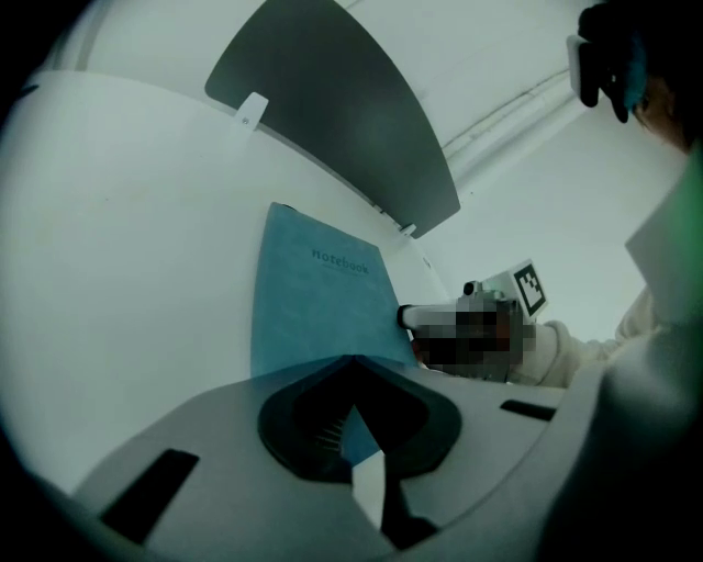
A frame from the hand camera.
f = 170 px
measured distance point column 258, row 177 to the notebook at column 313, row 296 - 17.1 centimetres
